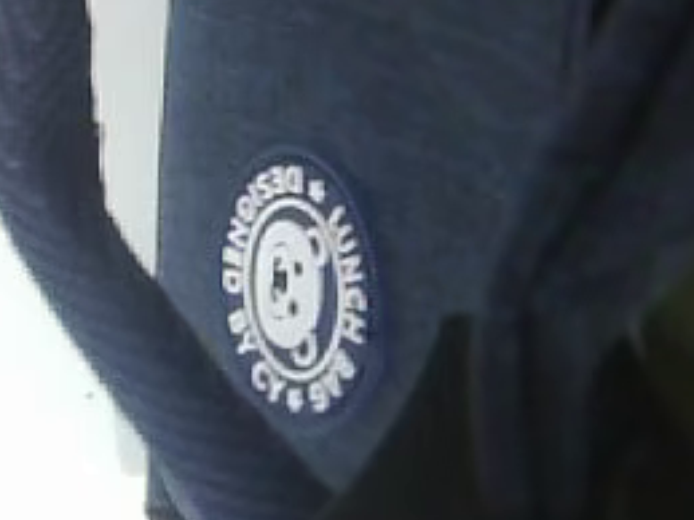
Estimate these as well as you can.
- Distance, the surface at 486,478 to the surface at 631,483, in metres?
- 0.010 m.
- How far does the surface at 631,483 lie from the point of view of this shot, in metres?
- 0.090 m.
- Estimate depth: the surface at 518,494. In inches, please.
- 3.5 in.
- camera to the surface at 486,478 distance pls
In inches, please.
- 3.6 in.
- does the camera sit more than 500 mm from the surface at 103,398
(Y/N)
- N.
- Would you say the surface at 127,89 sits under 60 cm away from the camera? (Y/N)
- Y.
